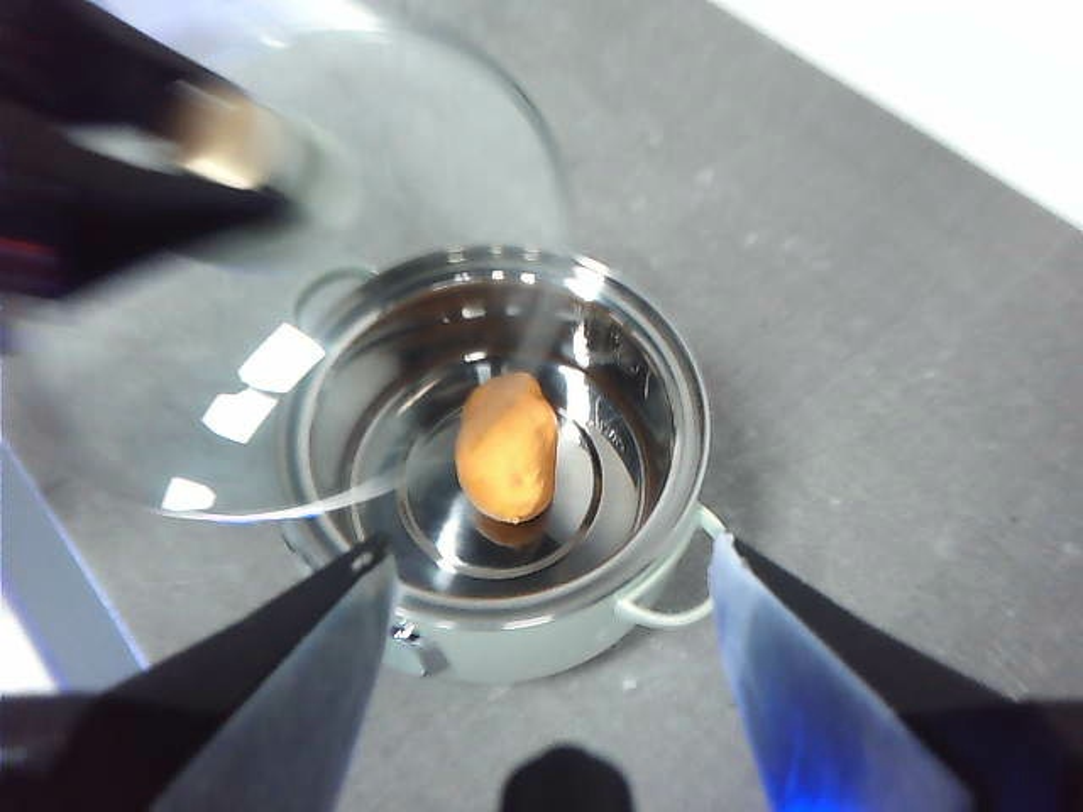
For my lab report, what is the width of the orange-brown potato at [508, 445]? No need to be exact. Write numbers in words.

Two inches

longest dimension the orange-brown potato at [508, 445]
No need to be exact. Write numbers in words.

Three inches

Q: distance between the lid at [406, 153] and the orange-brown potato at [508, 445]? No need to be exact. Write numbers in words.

Fifteen inches

